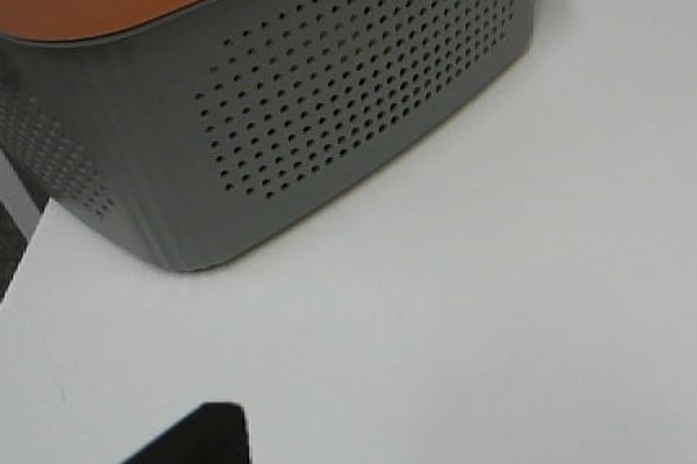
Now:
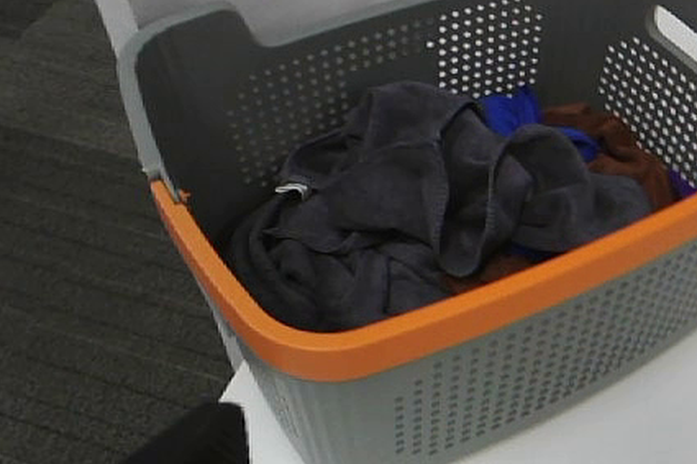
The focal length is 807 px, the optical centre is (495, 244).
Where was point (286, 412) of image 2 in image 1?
[89, 173]
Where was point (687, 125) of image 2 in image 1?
out of view
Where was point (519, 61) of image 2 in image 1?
out of view
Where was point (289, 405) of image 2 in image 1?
[83, 143]
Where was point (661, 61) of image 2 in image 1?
out of view
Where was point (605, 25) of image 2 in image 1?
out of view
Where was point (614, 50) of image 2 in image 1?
out of view
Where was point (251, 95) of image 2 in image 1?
out of view
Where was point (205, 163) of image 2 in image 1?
out of view
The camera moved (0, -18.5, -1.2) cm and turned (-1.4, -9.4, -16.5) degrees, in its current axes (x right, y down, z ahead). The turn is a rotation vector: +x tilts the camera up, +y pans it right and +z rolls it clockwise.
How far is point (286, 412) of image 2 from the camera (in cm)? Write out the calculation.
Same point in image 1: (89, 173)
Lens distortion: small
With the camera's turn undone = (89, 173) rotated by (1.4, 9.4, 16.5) degrees = (277, 71)
Shift in y = 71 - 412 = -341 px
Pixels from centre = 71 - 244 = -173 px
Depth = (focal length * move down - pixels from centre * move ahead) / shift = (807 * (-18.5) - (-173) * (-1.2)) / (-341) = (-14929.5 - 207.6) / (-341) = -15137.1 / (-341) = 44.4 cm
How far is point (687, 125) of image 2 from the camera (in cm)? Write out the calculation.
Same point in image 1: out of view, so can't triangulate
Estimated depth ~ 60.2 cm
